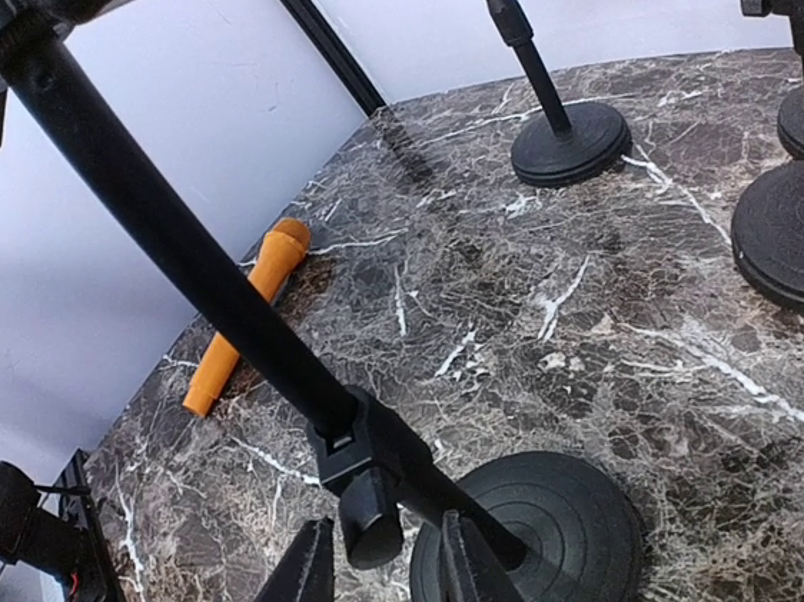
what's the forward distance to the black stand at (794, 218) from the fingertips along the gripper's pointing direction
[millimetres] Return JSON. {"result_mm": 139}
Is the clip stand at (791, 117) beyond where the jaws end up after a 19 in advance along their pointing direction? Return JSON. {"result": false}
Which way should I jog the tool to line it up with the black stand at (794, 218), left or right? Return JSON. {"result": "right"}
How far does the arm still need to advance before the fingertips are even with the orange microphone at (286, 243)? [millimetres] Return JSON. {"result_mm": 419}
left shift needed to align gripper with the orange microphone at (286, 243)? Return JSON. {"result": true}
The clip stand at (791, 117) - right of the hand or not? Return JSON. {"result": true}
